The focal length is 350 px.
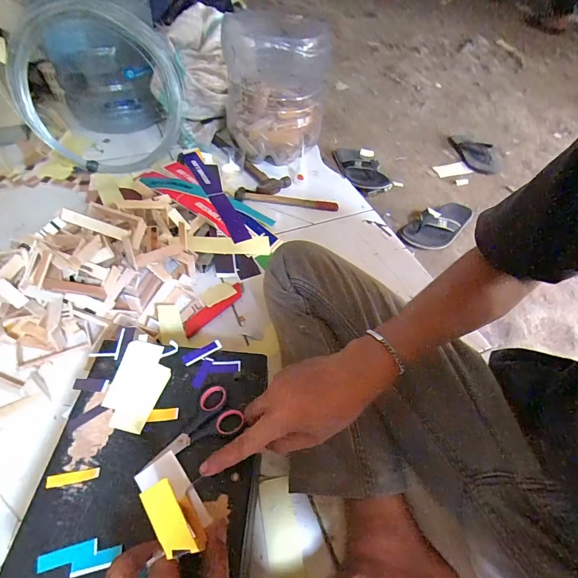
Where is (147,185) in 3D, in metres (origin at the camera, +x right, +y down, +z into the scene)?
(-0.312, -0.230, 0.786)

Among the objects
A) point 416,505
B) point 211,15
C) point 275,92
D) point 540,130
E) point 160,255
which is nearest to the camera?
point 416,505

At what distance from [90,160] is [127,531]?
77.2cm

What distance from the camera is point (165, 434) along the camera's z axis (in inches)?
14.83

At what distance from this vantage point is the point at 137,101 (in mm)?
860

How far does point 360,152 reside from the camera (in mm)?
1229

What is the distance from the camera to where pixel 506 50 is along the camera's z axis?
206.9cm

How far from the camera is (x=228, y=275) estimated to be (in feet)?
2.215

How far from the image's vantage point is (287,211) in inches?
31.82

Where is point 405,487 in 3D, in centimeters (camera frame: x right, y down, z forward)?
(14.3, 24.1, 43.2)

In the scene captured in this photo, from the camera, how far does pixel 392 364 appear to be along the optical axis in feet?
1.087

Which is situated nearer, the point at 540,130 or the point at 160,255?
the point at 160,255

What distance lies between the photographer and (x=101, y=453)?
36.3 centimetres

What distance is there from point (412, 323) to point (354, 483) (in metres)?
0.207

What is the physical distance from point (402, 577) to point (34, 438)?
493mm

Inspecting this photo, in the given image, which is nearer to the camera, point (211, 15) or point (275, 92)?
point (275, 92)

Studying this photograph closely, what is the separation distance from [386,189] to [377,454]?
0.853 metres

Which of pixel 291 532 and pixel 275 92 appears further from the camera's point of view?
pixel 275 92

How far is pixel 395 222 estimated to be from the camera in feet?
3.356

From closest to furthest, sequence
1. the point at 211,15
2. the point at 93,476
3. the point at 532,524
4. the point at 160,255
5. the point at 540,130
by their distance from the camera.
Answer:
1. the point at 532,524
2. the point at 93,476
3. the point at 160,255
4. the point at 211,15
5. the point at 540,130

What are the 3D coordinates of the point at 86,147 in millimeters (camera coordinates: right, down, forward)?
(-486, -340, 859)

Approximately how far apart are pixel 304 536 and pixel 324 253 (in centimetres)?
38.1

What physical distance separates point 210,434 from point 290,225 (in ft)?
1.681
